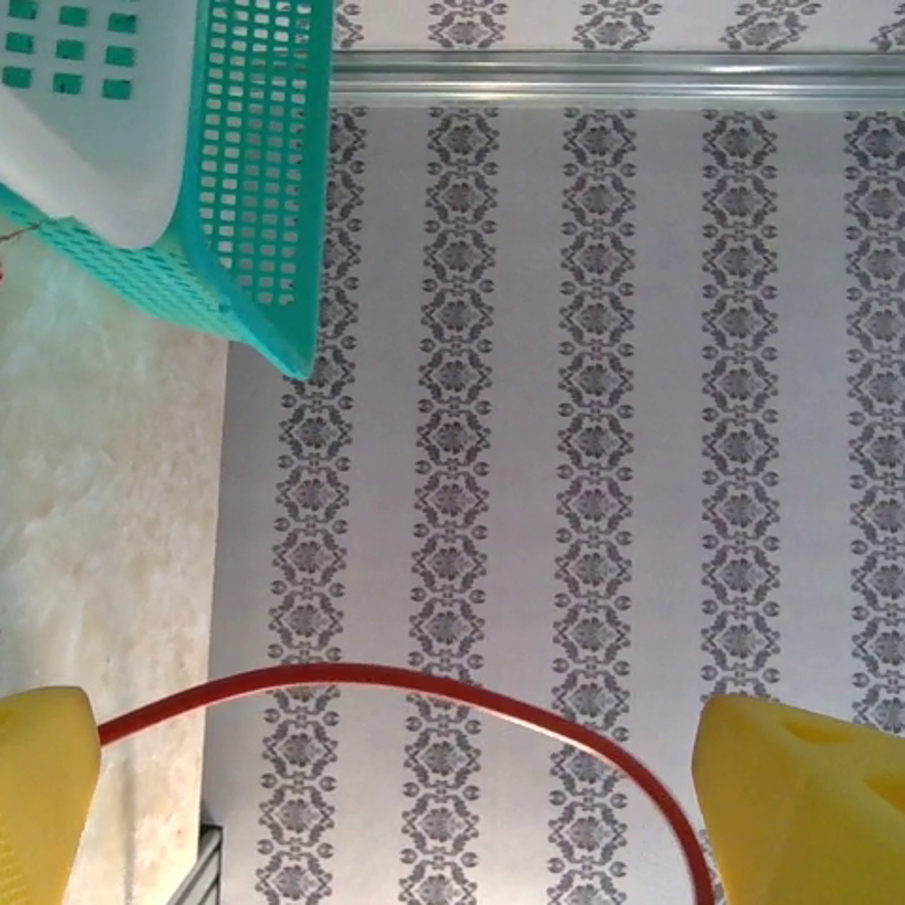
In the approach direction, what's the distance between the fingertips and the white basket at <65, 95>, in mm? 168
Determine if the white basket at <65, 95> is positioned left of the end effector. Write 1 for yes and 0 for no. 1
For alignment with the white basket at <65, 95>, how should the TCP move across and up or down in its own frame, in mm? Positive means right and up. -96, 73
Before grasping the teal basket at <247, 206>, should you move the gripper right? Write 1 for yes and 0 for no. 0
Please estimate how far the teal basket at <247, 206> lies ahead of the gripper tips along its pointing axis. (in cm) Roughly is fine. 44
